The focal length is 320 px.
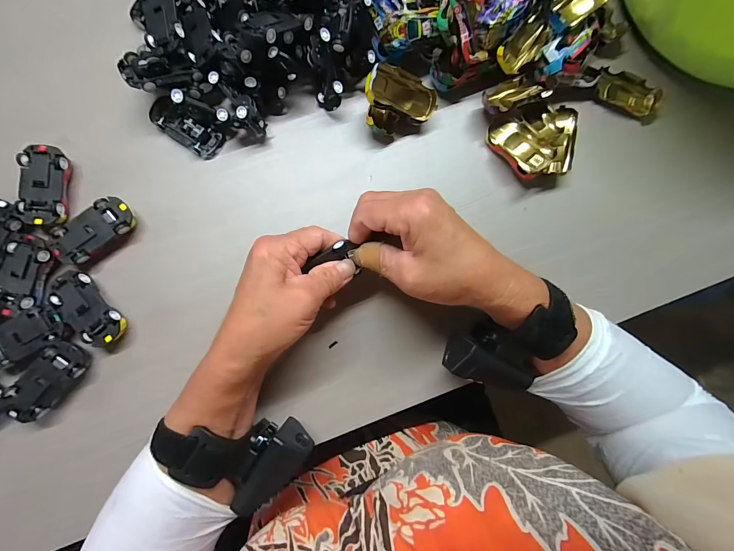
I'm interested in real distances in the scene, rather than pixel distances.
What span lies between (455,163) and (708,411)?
277mm

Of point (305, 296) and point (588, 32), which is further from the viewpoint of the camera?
point (588, 32)

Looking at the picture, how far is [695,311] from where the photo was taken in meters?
1.212

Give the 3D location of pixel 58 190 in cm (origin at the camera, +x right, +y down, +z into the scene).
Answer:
(-25.4, -7.0, 26.6)

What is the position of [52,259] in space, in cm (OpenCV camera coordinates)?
(-25.5, -1.3, 26.1)

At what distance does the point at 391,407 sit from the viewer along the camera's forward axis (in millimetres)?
283

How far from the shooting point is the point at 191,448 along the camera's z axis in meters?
0.208

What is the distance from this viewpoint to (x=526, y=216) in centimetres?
31.1

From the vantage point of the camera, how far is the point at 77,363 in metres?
0.254

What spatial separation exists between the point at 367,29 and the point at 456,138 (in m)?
0.121

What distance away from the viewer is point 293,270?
8.79 inches

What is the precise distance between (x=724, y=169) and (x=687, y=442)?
0.317m

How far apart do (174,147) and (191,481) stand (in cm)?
26.4

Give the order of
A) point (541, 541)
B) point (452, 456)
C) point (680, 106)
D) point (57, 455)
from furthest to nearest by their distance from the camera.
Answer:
point (680, 106), point (57, 455), point (452, 456), point (541, 541)

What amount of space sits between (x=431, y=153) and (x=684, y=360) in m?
1.634

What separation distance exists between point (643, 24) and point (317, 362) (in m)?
0.451

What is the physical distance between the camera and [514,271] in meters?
0.217

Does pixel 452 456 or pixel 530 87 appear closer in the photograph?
pixel 452 456

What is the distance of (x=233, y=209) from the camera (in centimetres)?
28.5

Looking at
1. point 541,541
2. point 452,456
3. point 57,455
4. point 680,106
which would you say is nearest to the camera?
point 541,541

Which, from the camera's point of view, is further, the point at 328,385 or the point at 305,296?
the point at 328,385

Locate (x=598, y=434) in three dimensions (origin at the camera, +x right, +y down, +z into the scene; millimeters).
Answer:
(195, 134, 272)

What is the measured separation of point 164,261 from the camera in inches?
10.83
